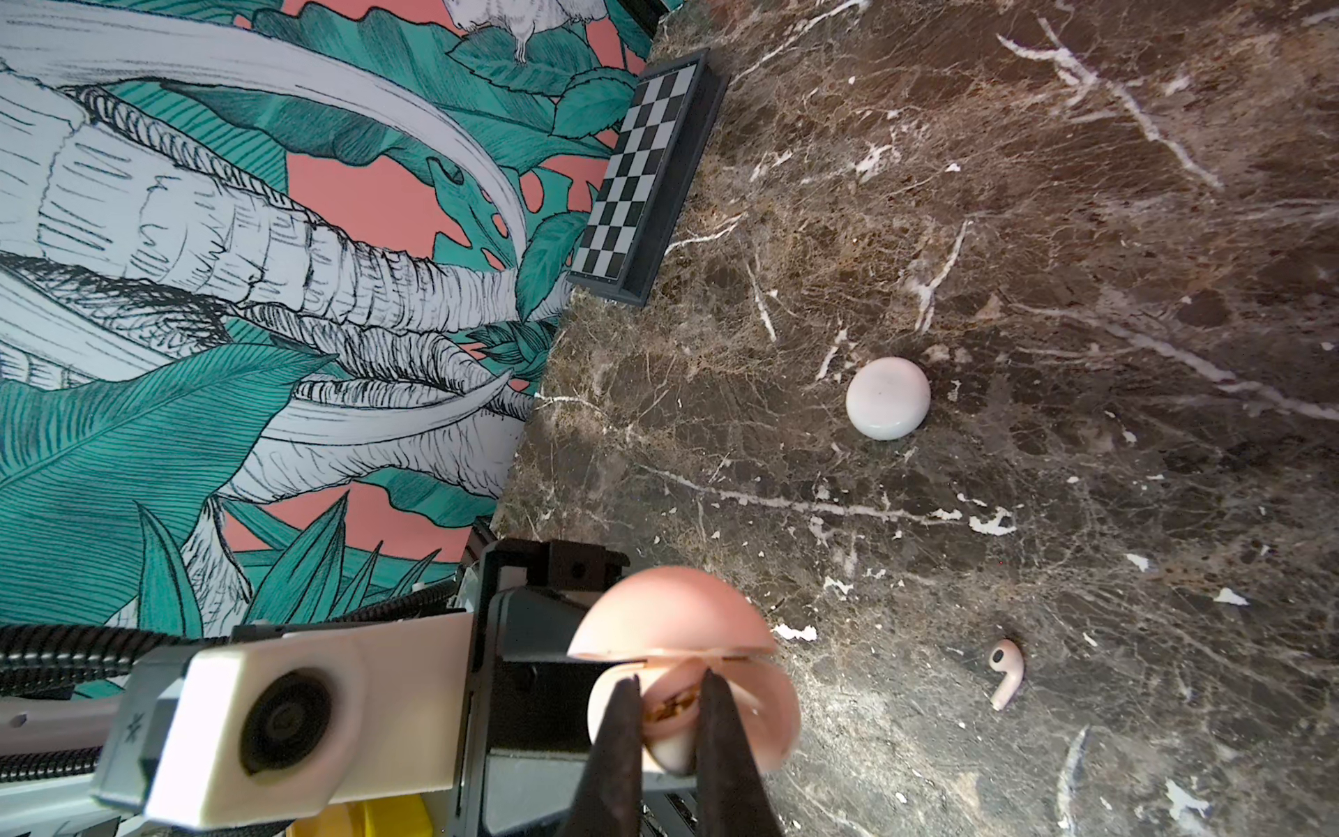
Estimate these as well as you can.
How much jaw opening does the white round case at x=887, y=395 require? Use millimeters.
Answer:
48 mm
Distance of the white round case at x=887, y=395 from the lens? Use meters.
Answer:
0.291 m
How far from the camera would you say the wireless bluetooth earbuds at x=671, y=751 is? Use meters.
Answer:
0.096 m
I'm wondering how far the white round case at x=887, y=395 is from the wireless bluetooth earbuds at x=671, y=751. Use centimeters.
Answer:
25.3 cm
